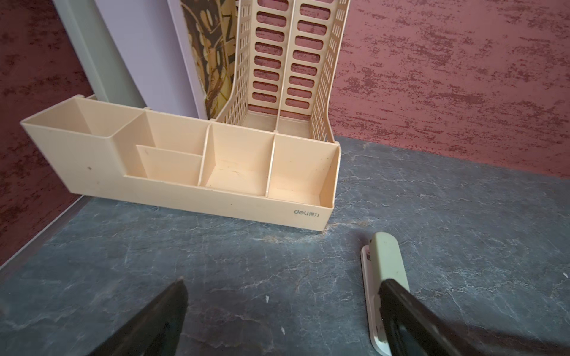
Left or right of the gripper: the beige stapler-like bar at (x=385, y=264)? Right.
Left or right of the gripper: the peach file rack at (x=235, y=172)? Left.
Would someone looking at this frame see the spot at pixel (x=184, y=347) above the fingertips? No.
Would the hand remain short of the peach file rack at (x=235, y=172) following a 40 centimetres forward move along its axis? No.
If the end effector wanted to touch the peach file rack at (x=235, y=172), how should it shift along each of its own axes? Left by 6.7 centimetres, then down by 3.5 centimetres, then forward by 19.2 centimetres.
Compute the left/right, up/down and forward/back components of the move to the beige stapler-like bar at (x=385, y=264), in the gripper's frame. Right by 10.5 centimetres, then down by 8.0 centimetres, then forward by 8.2 centimetres.
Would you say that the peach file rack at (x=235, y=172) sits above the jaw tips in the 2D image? Yes.
